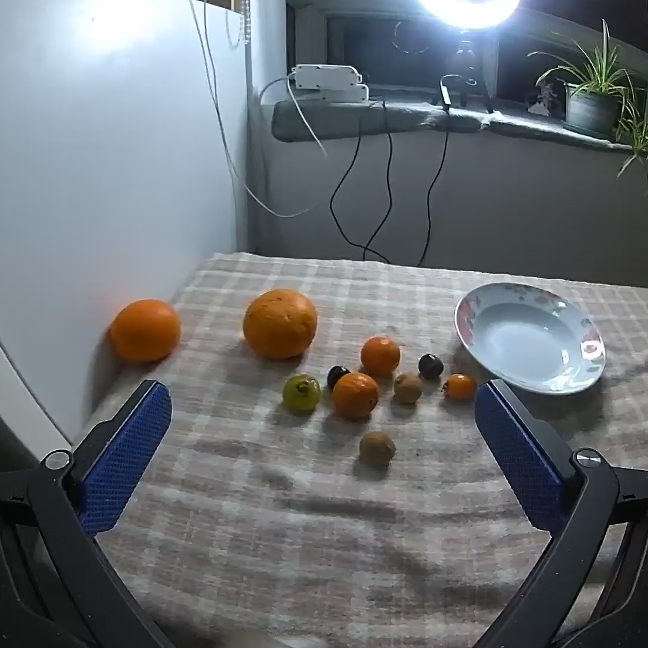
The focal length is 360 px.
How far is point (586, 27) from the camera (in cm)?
92.7
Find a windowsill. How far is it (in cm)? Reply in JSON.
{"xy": [331, 118], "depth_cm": 65.4}
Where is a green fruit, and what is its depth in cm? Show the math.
Pixel: (302, 391)
Edge pixels: (282, 393), (321, 393)
Size in the image = 321 - 282 = 39 px
True size ~ 3.2 cm
Distance = focal length * true size / size in the image = 360 * 3.2 / 39 = 29.5 cm
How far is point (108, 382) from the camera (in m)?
0.321
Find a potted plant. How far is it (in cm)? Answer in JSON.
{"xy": [599, 90], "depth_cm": 55.2}
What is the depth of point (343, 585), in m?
0.165
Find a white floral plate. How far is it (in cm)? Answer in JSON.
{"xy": [537, 341], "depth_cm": 35.1}
